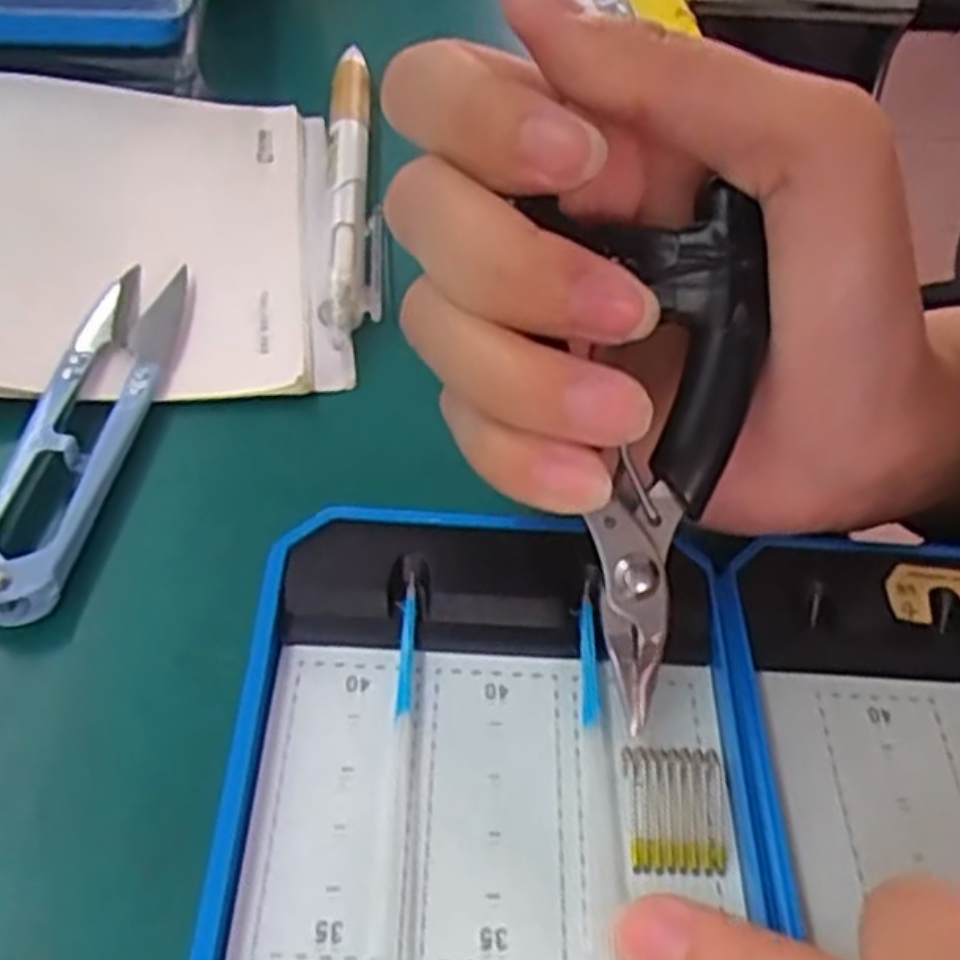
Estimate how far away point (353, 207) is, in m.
0.286
